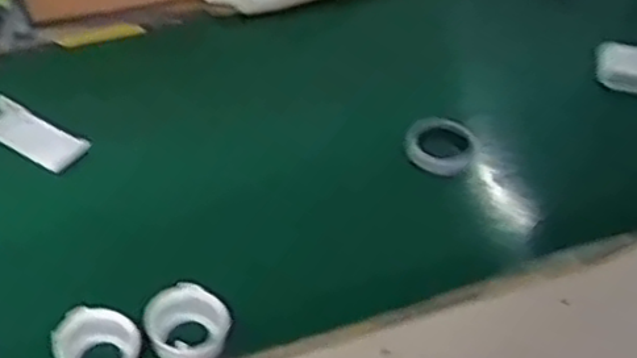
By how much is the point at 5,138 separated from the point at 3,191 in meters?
0.055

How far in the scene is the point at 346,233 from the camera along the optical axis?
0.802 metres

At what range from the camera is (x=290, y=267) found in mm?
810

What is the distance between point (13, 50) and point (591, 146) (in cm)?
57.1

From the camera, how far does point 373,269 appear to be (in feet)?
2.656

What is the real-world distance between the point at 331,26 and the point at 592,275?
39.0 cm

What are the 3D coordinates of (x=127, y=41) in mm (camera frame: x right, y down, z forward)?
(-189, -136, 836)

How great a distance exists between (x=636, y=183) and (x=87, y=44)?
561mm

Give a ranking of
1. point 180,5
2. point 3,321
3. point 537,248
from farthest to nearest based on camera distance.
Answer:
point 537,248
point 180,5
point 3,321

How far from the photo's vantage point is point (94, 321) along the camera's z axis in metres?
0.572

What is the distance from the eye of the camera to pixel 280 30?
2.890 feet

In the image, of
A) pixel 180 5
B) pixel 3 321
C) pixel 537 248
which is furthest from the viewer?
pixel 537 248

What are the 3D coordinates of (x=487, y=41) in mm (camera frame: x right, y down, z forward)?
(177, -146, 955)

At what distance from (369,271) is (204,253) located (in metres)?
0.154

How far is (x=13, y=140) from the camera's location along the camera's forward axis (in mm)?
722

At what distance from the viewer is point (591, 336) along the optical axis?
615 millimetres

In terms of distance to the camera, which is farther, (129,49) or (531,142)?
(531,142)

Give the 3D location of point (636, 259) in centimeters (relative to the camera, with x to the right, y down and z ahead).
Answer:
(23.1, 6.0, 66.8)

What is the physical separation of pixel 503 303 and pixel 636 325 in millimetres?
90

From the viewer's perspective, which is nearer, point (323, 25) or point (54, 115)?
point (54, 115)

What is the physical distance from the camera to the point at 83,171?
2.505 ft

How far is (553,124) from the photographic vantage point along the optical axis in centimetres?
88.5

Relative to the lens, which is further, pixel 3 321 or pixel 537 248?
pixel 537 248
